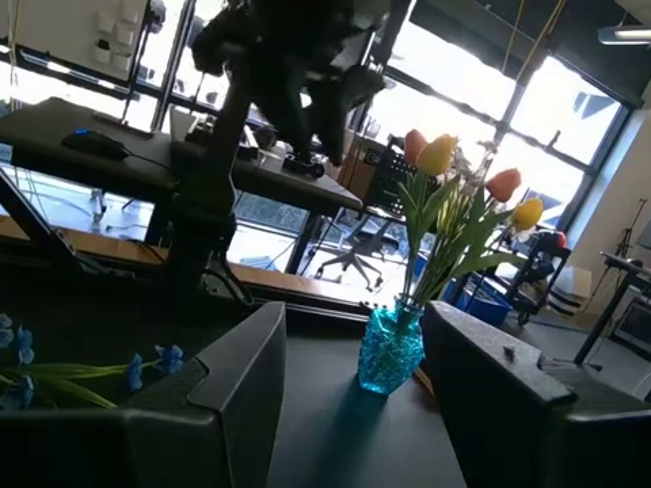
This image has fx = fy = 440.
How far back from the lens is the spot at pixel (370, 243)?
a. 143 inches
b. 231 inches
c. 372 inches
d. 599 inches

a. 143 inches

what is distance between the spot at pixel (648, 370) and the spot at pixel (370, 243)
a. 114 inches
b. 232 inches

a. 114 inches

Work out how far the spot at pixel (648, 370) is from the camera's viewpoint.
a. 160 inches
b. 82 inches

a. 160 inches

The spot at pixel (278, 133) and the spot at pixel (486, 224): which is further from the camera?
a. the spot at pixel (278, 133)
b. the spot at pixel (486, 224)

b. the spot at pixel (486, 224)

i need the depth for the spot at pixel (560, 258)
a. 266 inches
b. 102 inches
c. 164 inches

c. 164 inches

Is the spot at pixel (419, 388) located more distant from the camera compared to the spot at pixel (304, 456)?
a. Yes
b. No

a. Yes

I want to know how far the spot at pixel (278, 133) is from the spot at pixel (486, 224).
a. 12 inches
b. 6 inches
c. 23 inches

a. 12 inches

